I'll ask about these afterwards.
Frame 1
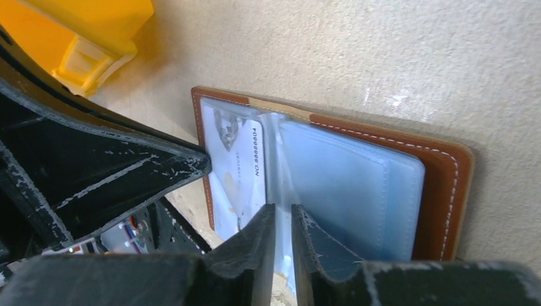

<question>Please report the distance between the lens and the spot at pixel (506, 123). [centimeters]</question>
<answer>7.6 cm</answer>
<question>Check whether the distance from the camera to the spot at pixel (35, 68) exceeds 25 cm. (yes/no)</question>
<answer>no</answer>
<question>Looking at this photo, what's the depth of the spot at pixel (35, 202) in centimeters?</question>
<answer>13.7 cm</answer>
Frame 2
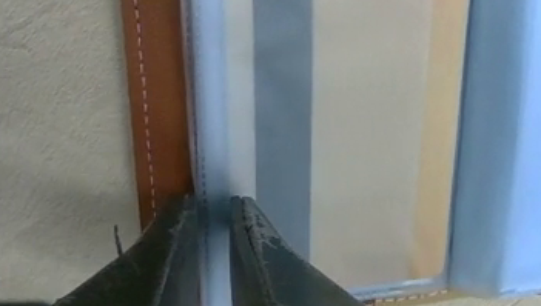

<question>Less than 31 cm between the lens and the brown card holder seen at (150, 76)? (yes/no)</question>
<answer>yes</answer>
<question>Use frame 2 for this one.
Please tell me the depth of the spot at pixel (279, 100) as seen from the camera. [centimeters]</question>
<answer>14.8 cm</answer>
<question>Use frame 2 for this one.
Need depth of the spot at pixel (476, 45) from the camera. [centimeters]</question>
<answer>15.3 cm</answer>
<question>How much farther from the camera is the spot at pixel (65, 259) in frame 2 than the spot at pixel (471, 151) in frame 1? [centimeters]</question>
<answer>7.8 cm</answer>
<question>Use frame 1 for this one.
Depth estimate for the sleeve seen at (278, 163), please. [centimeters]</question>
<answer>14.3 cm</answer>
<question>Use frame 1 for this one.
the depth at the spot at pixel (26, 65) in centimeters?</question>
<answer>14.6 cm</answer>
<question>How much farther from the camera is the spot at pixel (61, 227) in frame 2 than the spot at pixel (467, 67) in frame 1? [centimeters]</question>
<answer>7.8 cm</answer>
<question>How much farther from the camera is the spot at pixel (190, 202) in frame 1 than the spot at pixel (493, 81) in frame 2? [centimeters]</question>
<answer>11.0 cm</answer>
